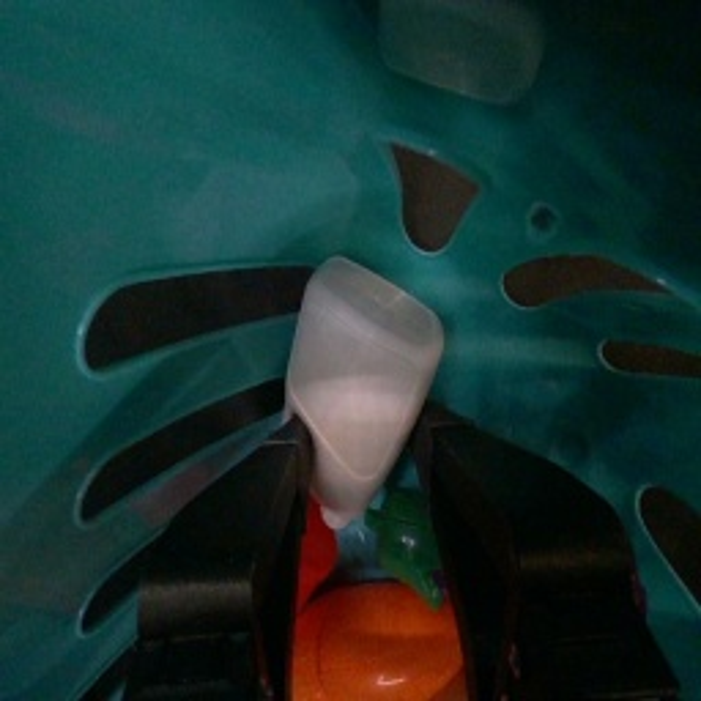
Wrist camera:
| the surface at (157,612) range from camera | 6.9 cm |
| the surface at (201,620) depth value | 6.9 cm |
| spatial distance the surface at (157,612) to the surface at (201,620) | 0.7 cm |
